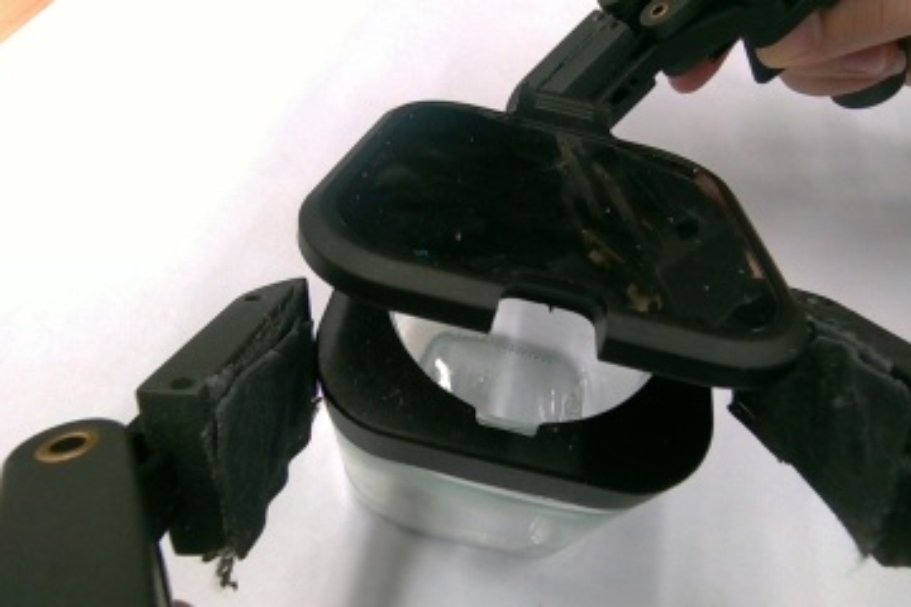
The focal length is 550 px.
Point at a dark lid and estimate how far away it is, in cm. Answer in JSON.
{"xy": [479, 208], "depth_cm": 8.2}
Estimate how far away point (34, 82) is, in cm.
24.5
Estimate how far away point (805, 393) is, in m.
0.08
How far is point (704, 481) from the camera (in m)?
0.17
